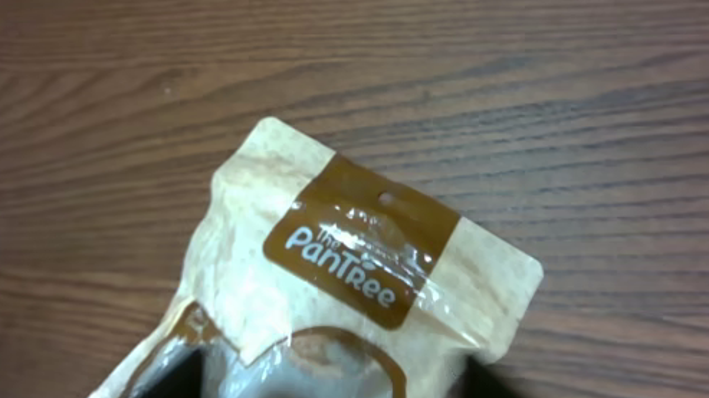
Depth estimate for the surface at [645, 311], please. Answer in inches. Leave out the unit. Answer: 8.0
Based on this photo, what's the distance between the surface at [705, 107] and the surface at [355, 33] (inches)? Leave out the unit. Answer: 6.5
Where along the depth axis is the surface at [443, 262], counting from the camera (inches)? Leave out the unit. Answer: 8.1
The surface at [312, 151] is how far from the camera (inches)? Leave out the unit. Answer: 9.2
